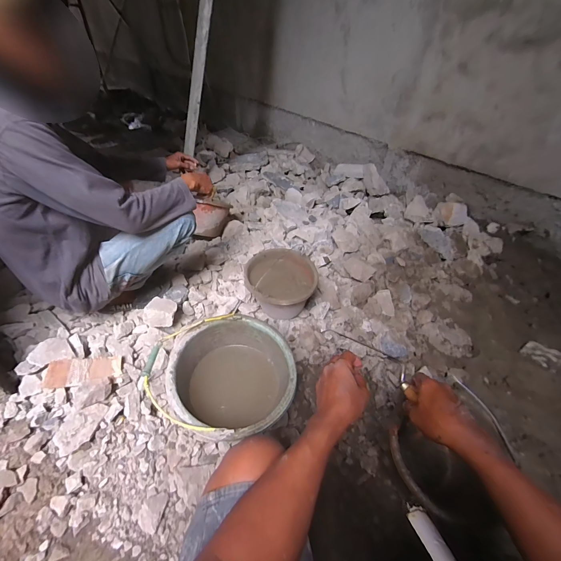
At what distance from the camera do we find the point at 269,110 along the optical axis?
2.426 meters

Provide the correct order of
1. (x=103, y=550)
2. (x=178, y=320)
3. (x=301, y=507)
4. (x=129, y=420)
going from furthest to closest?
(x=178, y=320) → (x=129, y=420) → (x=103, y=550) → (x=301, y=507)

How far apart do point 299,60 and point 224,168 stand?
95.3 cm

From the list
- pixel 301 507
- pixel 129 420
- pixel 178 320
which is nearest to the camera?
pixel 301 507

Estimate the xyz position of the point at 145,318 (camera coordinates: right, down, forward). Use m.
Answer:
(-0.419, 0.118, 0.877)

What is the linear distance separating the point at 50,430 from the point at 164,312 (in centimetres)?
39.4

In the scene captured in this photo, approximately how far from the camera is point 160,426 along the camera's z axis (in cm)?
73.4

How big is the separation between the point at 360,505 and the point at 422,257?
3.719 ft

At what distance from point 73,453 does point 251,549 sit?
0.590m

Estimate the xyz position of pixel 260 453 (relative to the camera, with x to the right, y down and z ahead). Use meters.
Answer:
(-0.032, 0.280, 0.457)

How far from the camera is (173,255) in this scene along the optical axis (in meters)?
1.272

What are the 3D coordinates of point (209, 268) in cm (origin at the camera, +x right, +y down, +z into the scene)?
(-30.4, -5.1, 121.5)

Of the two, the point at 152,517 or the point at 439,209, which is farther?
the point at 439,209

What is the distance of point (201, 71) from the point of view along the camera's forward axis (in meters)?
1.392

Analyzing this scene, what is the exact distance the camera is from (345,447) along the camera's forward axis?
0.745 m

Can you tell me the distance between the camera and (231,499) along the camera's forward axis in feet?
1.343

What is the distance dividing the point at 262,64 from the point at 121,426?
8.405 ft

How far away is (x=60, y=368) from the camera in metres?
0.767

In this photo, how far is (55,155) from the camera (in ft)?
1.969

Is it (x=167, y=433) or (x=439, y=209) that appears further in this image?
(x=439, y=209)

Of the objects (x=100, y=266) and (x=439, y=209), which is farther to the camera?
(x=439, y=209)

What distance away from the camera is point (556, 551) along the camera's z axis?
0.295m

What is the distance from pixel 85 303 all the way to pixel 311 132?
2.057m
